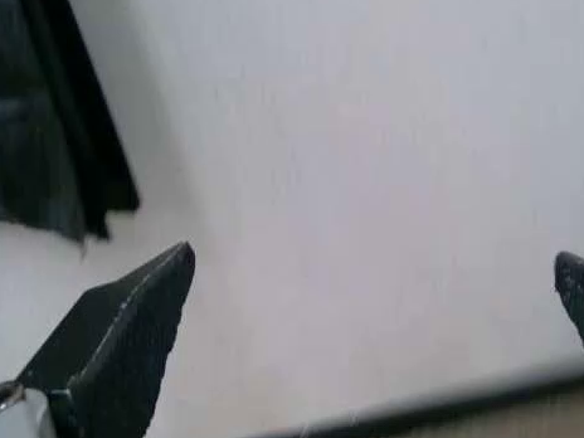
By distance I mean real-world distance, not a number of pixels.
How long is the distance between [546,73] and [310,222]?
26.0 centimetres

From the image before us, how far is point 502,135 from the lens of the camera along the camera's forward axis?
0.41m

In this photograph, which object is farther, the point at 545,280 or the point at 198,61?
the point at 545,280

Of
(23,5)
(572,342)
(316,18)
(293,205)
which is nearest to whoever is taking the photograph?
(23,5)

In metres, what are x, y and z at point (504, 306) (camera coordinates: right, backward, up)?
(0.276, -0.507, -0.085)

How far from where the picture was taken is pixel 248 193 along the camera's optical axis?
435 millimetres

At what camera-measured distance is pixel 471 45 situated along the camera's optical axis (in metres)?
0.37

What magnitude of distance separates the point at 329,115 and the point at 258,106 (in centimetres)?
6.8

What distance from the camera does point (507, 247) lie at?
1.531 feet

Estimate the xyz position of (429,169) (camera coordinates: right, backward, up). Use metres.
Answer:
(0.146, -0.424, 0.039)

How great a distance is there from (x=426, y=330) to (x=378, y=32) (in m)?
0.30

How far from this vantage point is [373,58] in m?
0.38

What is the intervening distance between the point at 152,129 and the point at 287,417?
35.8 cm

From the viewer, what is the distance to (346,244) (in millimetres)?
464

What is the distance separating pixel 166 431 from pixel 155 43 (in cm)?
41.5

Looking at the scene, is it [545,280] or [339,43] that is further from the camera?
[545,280]

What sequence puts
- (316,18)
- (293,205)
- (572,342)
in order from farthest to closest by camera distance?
(572,342) > (293,205) > (316,18)

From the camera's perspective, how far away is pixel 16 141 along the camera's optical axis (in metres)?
0.34

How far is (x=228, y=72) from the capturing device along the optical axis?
0.38m

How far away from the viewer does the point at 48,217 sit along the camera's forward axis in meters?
0.37

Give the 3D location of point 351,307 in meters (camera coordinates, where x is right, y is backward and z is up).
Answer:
(0.075, -0.503, -0.083)

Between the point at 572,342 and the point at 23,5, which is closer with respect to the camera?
the point at 23,5
